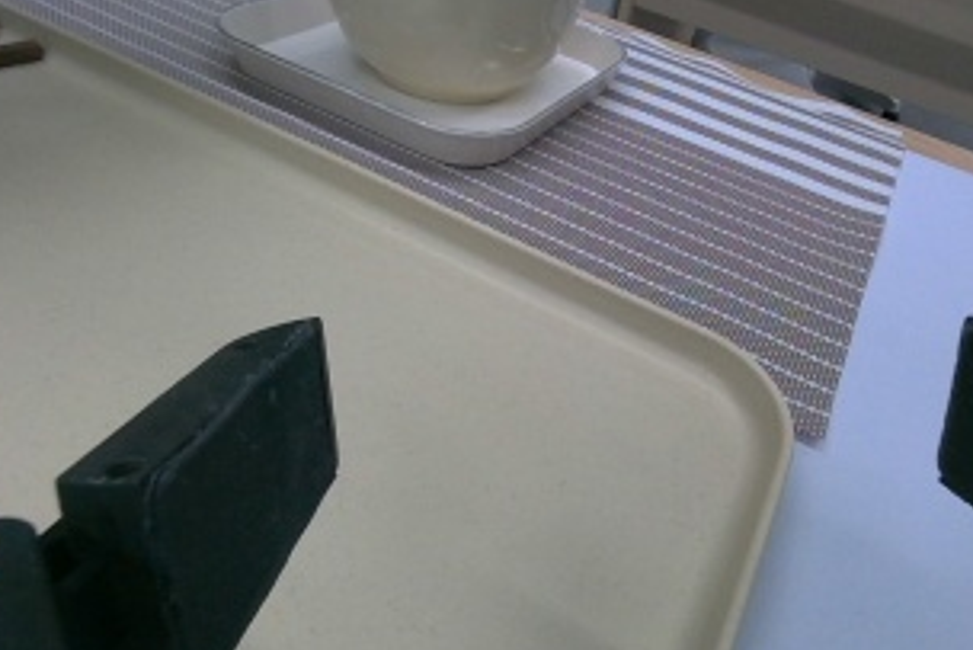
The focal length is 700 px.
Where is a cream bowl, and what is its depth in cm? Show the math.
Location: (452, 27)
Opposite edges: (334, 11), (577, 11)
Span in the image = 577 - 334 = 243 px
Real span ≈ 9.8 cm
Distance = focal length × real span / span in the image = 700 × 9.8 / 243 = 28.2 cm
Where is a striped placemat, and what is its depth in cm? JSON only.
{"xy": [705, 187], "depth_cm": 30.0}
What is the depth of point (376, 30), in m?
0.274
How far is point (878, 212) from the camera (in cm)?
31.3
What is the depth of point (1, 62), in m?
0.263
